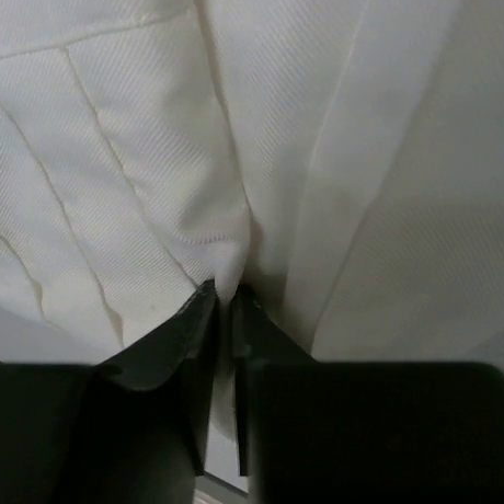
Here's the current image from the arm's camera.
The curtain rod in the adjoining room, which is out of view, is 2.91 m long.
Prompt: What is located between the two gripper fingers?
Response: A fold of white fabric is between the two gripper fingers.

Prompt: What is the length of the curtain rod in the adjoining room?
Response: The curtain rod is 2.91 m long.

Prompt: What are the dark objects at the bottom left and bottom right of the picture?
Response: They are the fingers of the gripper.

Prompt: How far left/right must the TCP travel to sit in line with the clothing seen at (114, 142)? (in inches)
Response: Should be 1.2 inches to the left.

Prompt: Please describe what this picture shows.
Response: The picture shows a close view of a dark two-fingered gripper pinching a piece of white fabric with stitched seams.

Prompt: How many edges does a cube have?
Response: Twelve edges

